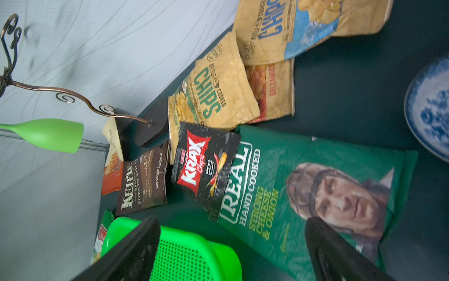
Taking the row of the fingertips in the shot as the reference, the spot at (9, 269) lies below it.
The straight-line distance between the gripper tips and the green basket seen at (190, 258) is 28.2 cm.
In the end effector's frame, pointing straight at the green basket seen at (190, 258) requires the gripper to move down.
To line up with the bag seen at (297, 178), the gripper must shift right.
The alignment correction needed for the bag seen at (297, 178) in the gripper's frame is 10.1 cm right and 7.2 cm down.
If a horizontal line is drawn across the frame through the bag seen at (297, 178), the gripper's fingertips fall below it.
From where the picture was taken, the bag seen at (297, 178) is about 24.0 cm away.
